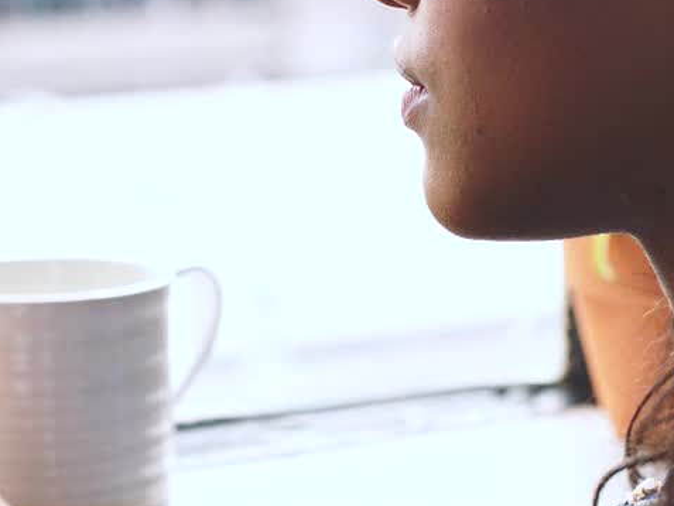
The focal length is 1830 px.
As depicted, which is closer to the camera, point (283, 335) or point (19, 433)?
point (19, 433)

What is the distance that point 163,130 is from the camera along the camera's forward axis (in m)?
1.18

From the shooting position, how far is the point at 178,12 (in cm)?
115

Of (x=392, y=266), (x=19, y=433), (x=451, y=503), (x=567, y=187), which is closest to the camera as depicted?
(x=567, y=187)

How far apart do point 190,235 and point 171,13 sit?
156 mm

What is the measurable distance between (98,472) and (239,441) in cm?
26

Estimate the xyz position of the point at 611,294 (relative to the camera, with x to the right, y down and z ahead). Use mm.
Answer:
(160, 24, 1072)

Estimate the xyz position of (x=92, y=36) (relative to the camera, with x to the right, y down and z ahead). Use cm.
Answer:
(-15, -13, 112)

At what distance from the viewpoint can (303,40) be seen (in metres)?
1.21

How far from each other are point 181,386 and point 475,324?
327 millimetres

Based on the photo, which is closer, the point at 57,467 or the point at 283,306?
the point at 57,467

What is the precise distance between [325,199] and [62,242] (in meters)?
0.19

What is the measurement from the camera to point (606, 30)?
688 millimetres

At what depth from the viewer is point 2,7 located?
108 centimetres

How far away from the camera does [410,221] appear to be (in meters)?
1.29

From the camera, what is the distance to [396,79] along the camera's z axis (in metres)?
1.26

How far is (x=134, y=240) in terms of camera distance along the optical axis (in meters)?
1.20

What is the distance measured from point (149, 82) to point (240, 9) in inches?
3.1

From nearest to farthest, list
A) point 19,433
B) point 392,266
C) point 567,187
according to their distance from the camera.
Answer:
1. point 567,187
2. point 19,433
3. point 392,266

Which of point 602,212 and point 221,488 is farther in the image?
point 221,488

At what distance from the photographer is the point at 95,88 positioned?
1140 millimetres

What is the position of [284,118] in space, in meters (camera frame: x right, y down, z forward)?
(-0.04, -0.09, 1.23)

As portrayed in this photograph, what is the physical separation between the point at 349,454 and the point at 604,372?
0.17m
